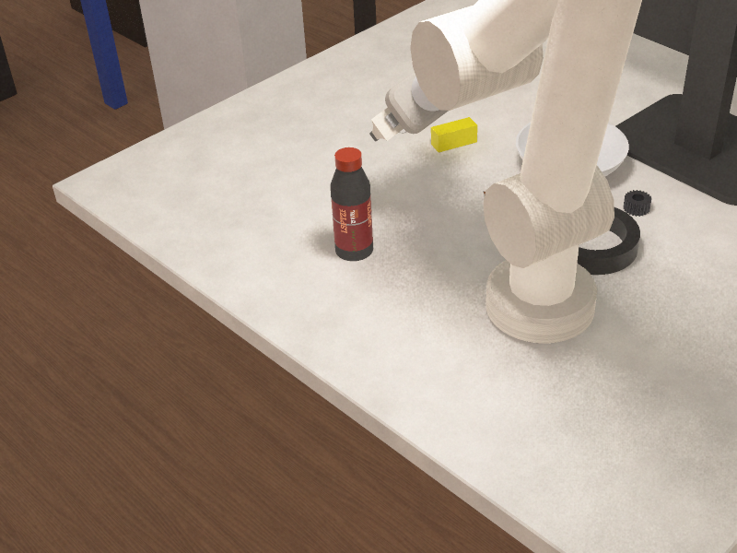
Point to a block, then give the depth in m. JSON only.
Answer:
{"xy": [453, 135], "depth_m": 1.390}

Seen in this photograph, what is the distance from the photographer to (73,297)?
2653mm

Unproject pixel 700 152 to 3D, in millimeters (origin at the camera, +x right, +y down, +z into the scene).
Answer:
(427, -159, 1347)

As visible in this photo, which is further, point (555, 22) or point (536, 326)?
point (536, 326)

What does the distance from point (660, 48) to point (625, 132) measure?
0.872 feet

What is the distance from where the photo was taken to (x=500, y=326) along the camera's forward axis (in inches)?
44.14

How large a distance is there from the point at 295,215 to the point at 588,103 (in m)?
0.484

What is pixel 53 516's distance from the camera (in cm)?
212.7

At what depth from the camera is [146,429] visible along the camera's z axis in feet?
7.536

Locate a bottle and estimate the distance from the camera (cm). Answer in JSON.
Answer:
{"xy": [351, 206], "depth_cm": 118.0}

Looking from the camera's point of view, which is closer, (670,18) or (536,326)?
(536,326)

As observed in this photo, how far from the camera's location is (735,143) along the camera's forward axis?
136.8 centimetres

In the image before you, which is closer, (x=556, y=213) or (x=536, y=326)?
(x=556, y=213)

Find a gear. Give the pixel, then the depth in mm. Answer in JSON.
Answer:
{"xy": [637, 203], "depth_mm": 1265}

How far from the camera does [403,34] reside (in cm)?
166.2

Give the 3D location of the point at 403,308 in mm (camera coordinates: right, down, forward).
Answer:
(38, 35, 1163)

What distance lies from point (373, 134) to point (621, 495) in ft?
1.749

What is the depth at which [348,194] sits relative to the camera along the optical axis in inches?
46.05

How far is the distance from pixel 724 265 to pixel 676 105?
0.336m

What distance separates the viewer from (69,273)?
2.728 metres
